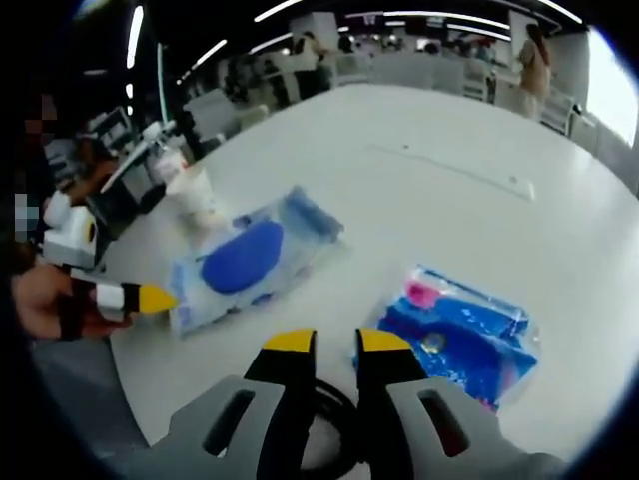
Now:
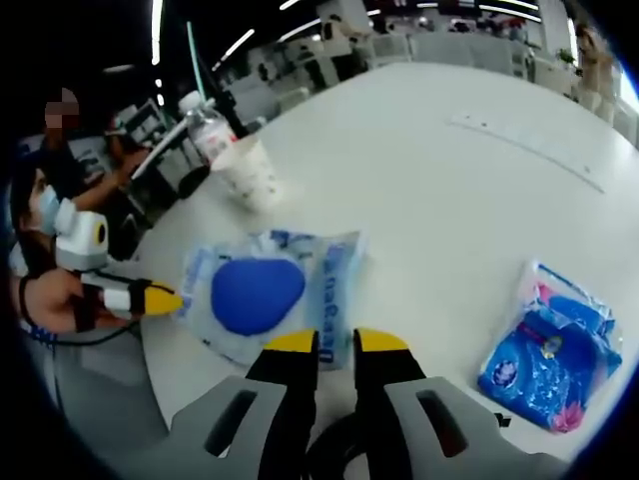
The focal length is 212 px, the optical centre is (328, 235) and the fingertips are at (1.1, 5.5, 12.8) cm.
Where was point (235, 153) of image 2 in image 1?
[185, 179]
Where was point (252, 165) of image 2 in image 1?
[197, 191]
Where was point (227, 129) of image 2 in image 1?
[180, 157]
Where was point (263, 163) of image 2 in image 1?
[206, 189]
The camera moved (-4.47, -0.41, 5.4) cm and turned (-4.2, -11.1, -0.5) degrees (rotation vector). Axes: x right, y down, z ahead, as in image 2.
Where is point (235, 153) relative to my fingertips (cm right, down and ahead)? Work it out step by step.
Match in image 1: (185, 179)
Lens distortion: too large to triangulate
Depth by eye ≈ 23.9 cm
Right of the camera ≈ -12.0 cm
Down from the camera ≈ -10.5 cm
Offset = (right, down, depth) - fingertips = (-12.0, -10.5, 23.9) - (1.1, 5.5, 12.8) = (-13.1, -16.0, 11.1) cm
Would closing now pinch that exact spot? no
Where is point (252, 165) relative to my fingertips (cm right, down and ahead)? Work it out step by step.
Match in image 1: (197, 191)
Lens distortion: too large to triangulate
Depth by eye ≈ 20.4 cm
Right of the camera ≈ -8.0 cm
Down from the camera ≈ -7.3 cm
Offset = (right, down, depth) - fingertips = (-8.0, -7.3, 20.4) - (1.1, 5.5, 12.8) = (-9.1, -12.8, 7.6) cm
Would closing now pinch that exact spot? no
